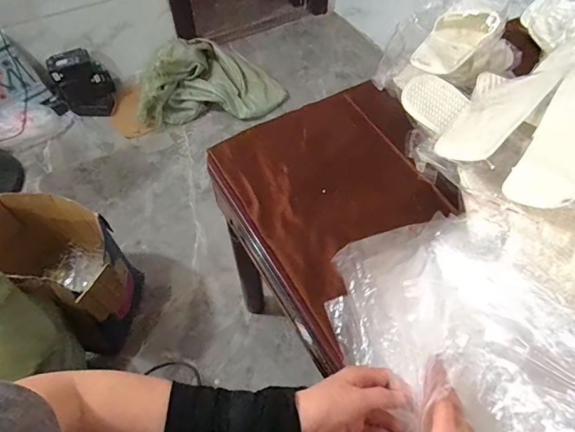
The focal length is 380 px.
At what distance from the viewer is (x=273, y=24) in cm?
230.6

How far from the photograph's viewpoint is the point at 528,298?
46.7 cm

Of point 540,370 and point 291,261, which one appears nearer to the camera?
point 540,370

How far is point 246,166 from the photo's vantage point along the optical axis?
679 millimetres

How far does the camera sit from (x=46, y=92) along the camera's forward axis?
1.715m

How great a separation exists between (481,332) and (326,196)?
29.8 cm

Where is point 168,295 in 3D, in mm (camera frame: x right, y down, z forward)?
(-427, 284, 1366)

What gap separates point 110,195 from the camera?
1.610 meters

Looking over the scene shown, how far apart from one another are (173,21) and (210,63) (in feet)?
1.124

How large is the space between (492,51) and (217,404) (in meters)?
0.822

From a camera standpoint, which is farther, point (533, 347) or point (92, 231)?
point (92, 231)

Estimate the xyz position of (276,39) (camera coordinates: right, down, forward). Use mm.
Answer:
(-66, -1019, 2204)

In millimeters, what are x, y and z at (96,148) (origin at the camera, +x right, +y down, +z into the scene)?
(-881, -310, 1734)

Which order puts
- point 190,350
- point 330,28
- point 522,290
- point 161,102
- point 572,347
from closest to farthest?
point 572,347 → point 522,290 → point 190,350 → point 161,102 → point 330,28

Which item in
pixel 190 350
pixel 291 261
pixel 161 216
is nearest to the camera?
pixel 291 261

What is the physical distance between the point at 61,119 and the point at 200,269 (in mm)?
1028

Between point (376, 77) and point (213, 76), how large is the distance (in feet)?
4.077

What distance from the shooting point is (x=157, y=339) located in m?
1.307

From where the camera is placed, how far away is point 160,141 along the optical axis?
5.780 feet

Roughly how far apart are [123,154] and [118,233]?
0.436 meters

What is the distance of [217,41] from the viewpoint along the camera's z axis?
2006 mm

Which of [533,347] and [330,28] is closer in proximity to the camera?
[533,347]

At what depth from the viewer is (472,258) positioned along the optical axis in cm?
49.8
